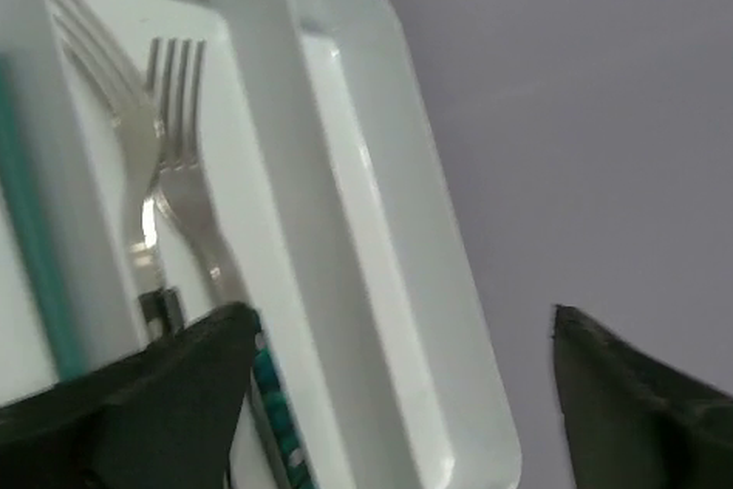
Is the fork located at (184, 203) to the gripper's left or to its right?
left
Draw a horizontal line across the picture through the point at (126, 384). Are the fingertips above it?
yes
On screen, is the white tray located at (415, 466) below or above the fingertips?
below
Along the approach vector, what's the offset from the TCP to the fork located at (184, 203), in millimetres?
69
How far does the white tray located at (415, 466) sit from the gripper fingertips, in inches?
5.0
